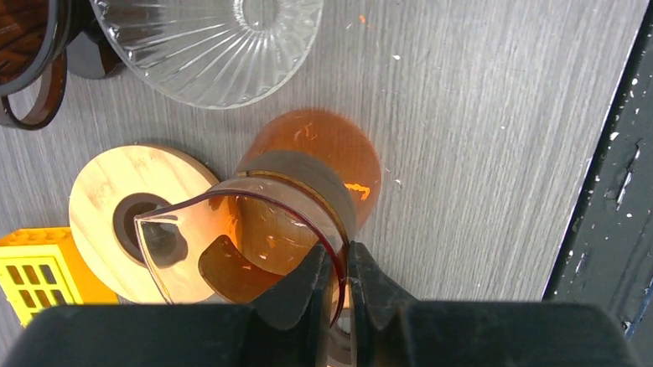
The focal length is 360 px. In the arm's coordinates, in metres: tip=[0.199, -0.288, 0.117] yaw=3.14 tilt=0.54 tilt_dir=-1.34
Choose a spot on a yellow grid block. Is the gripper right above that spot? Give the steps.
Yellow grid block: at (45, 276)
Going straight down, the gripper lands at: (346, 223)
Offset right in the image ≈ -0.236 m
Offset up in the image ≈ -0.076 m
Image right, in the arm's axes = (cos(yaw), sin(yaw)) = (cos(3.14), sin(3.14)) = (-1.000, 0.002)
Image up, in the arm's axes = (-sin(yaw), cos(yaw)) = (-0.002, -1.000)
Move = offset right × image right + offset up × image up = -0.236 × (-1.000, 0.002) + (-0.076) × (-0.002, -1.000) = (0.236, 0.076) m
Goal = tip + move = (0.199, -0.288) + (0.236, 0.076) = (0.435, -0.212) m
Length of the move = √(0.236² + 0.076²) = 0.248 m
Lined up (within 0.02 m)? 0.248 ≥ 0.02, so no
